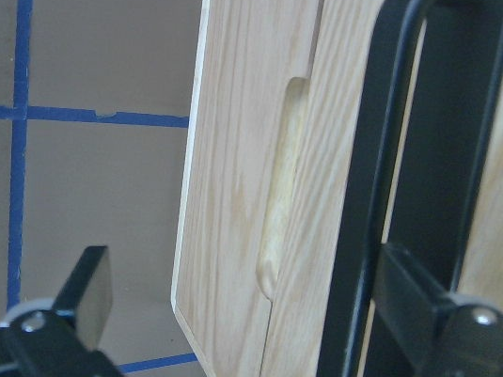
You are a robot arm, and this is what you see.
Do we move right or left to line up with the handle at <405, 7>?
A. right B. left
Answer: A. right
